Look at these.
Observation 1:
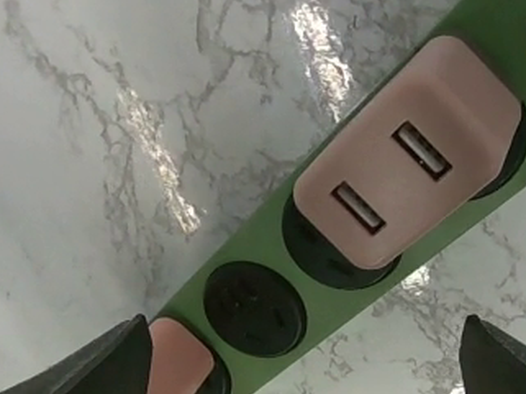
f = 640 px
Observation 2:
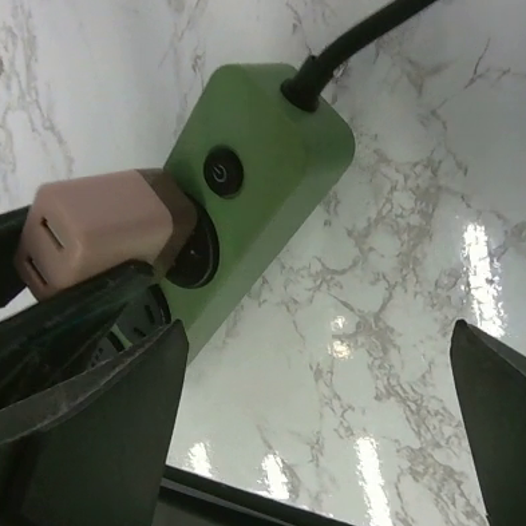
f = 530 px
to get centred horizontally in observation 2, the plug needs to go right.
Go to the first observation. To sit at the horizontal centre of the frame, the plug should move left.
